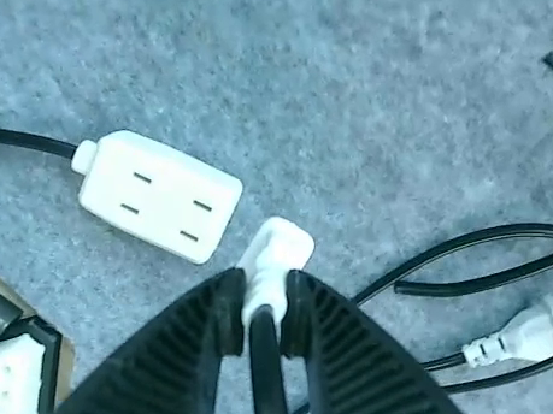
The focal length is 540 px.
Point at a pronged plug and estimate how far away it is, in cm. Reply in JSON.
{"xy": [530, 326], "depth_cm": 20.1}
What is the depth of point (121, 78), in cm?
18.9
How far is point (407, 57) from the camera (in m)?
0.18
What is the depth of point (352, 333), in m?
0.10
